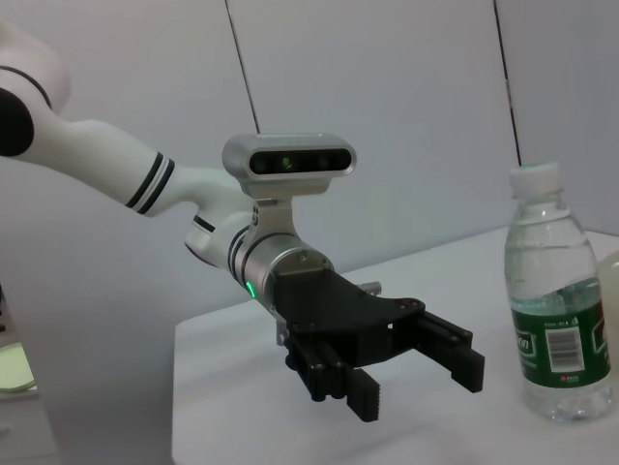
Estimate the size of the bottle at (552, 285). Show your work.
True span ~ 17.5 cm
Edge pixels: (534, 165), (574, 420)
Span in pixels = sqrt((574 - 534)**2 + (420 - 165)**2) = 258 px
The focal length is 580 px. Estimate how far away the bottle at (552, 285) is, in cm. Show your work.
Depth = focal length * true span / span in pixels = 580 * 17.5 / 258 = 39.3 cm
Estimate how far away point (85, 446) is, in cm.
87.8
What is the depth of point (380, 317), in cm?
35.4
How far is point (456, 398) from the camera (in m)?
0.472
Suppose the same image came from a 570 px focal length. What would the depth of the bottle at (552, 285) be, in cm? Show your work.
Depth = focal length * true span / span in pixels = 570 * 17.5 / 258 = 38.7 cm
